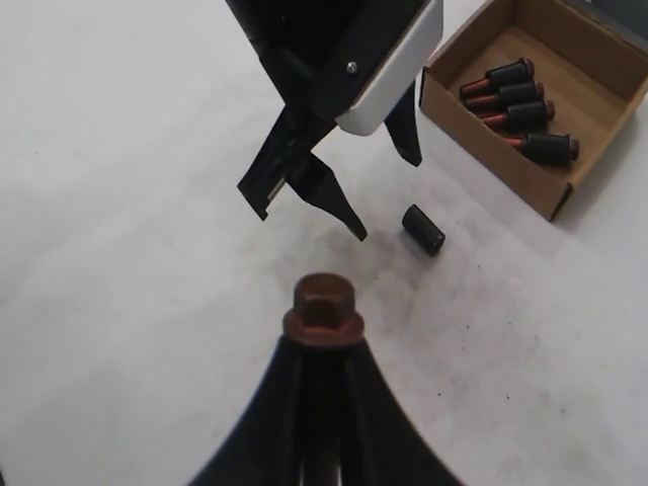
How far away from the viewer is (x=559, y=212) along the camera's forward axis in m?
0.395

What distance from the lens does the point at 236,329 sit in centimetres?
36.0

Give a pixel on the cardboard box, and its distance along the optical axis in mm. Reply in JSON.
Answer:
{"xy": [486, 151], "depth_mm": 416}

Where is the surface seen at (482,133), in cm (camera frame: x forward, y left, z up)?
(40.7, -12.5, 7.1)

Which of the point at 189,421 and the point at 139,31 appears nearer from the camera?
the point at 189,421

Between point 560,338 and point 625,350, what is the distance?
0.136ft

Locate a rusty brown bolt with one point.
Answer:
(326,310)

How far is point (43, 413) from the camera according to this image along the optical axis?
0.336 metres

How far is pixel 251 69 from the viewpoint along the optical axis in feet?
1.643

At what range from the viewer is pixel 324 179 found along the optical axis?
30.8 centimetres

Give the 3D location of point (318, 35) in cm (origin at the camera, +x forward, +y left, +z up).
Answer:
(24.2, 0.3, 8.8)

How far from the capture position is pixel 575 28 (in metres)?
0.443

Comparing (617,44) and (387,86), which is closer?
(387,86)

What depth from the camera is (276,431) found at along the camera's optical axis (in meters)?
0.086

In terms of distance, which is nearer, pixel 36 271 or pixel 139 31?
pixel 36 271

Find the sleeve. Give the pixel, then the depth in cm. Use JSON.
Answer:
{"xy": [423, 228], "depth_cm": 38.0}

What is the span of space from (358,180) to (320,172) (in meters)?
0.122

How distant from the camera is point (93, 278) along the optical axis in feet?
1.267

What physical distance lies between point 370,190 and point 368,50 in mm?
206

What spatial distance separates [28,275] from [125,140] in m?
0.140
